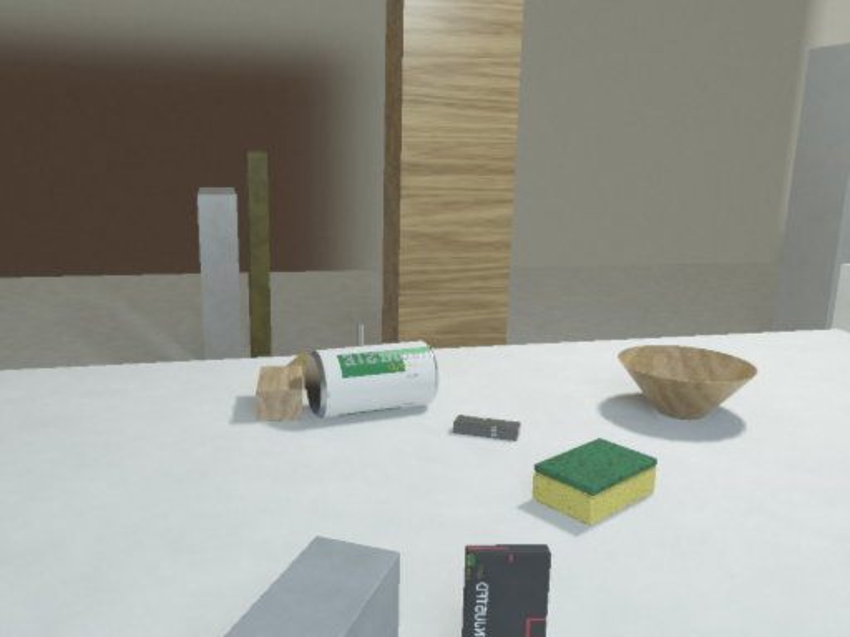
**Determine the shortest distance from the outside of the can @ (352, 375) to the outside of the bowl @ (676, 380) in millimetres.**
185

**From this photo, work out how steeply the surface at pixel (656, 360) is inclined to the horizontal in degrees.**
51

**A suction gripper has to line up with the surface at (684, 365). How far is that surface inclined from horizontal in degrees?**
51

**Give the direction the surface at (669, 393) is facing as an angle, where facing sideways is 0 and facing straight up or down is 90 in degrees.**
40

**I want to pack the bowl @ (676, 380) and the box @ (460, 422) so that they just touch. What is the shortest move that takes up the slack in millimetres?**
128

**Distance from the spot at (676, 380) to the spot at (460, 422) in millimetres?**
207

